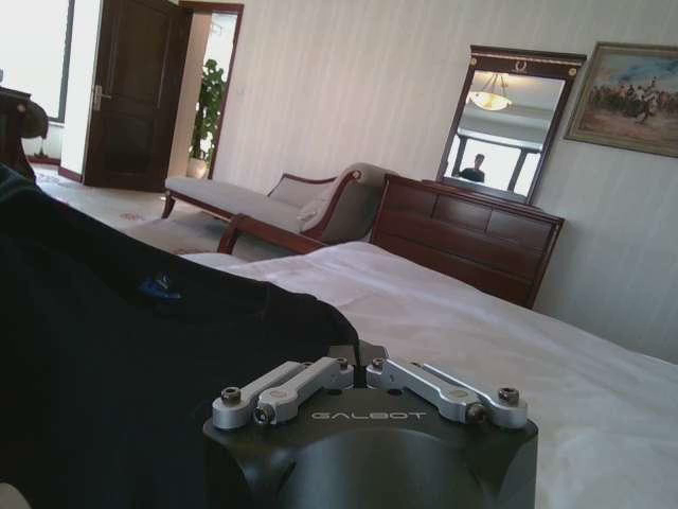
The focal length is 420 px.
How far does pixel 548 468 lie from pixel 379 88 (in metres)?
3.344

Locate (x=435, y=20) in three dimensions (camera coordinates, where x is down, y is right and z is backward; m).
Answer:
(-1.786, 0.762, -3.107)

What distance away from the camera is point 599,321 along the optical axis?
8.977 ft

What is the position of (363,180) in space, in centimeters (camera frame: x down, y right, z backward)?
(-50.7, 19.3, -275.2)

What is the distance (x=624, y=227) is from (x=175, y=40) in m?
4.475

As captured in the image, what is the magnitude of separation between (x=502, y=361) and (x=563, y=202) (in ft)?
8.214

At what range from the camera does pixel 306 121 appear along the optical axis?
12.265ft

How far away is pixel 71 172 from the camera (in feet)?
13.978

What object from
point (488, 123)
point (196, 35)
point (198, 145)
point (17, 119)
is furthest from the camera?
point (198, 145)

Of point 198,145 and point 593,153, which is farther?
point 198,145

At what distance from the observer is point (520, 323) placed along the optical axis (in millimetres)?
951

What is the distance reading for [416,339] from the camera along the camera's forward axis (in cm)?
69.8

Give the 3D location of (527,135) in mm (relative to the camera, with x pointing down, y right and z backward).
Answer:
(-838, 1318, -2830)

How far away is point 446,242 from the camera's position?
271.2cm

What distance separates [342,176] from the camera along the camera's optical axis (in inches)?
109.31

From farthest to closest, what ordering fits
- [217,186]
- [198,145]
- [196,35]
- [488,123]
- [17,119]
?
1. [198,145]
2. [196,35]
3. [217,186]
4. [488,123]
5. [17,119]

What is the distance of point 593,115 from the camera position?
2651mm

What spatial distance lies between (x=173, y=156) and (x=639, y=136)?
4.451 m

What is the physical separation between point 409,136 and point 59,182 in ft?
10.960

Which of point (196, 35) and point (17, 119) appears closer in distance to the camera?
point (17, 119)

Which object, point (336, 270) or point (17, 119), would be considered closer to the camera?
point (336, 270)

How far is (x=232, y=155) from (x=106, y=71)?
4.689ft

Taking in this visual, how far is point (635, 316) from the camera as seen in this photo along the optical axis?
8.640ft
